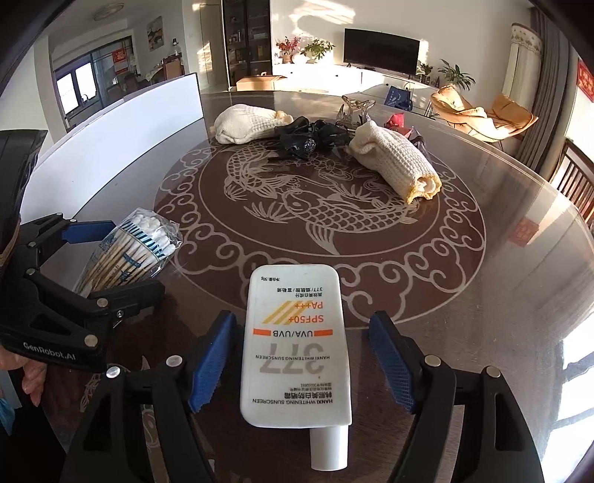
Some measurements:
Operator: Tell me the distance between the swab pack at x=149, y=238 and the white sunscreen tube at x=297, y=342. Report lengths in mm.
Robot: approximately 115 millimeters
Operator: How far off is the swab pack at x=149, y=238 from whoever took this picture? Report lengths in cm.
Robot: approximately 12.7 centimeters
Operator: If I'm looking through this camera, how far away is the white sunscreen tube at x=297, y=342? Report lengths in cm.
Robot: approximately 9.6 centimeters
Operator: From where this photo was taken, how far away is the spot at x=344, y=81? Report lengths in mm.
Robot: approximately 2029 millimeters
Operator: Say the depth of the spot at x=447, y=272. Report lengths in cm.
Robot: approximately 13.7 centimeters
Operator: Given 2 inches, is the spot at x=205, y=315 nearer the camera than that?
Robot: no
